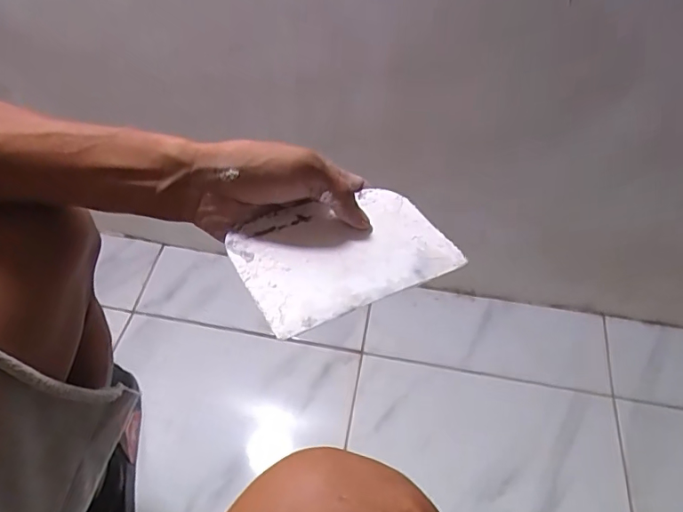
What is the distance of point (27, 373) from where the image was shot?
1.086 ft

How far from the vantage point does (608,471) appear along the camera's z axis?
0.703 metres

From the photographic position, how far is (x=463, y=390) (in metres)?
0.775

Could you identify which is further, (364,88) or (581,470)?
(581,470)

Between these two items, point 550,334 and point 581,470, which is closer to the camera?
point 581,470

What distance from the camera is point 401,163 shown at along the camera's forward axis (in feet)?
2.430

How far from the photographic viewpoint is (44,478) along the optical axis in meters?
0.365

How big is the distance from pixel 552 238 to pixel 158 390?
665 millimetres

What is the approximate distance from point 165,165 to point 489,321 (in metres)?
0.667

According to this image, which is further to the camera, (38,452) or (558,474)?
(558,474)

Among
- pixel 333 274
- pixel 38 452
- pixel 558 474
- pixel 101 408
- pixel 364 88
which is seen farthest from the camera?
pixel 558 474

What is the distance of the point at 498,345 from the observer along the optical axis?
2.667ft

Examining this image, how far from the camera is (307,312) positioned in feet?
0.945

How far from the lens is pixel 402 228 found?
35.9 cm

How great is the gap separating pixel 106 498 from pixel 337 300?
50.1cm

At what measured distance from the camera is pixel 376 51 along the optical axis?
50.7cm

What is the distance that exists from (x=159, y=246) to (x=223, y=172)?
63.1 centimetres

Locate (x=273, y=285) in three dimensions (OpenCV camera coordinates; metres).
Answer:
(-0.041, 0.018, 0.300)

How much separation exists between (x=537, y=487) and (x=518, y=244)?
371mm

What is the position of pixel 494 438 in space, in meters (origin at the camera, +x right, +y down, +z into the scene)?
(0.226, 0.270, 0.734)

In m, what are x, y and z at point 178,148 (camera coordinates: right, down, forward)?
(-0.101, -0.066, 0.307)

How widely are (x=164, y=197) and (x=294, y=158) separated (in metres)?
0.087

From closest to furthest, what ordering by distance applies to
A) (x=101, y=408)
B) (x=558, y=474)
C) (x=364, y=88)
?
(x=101, y=408), (x=364, y=88), (x=558, y=474)
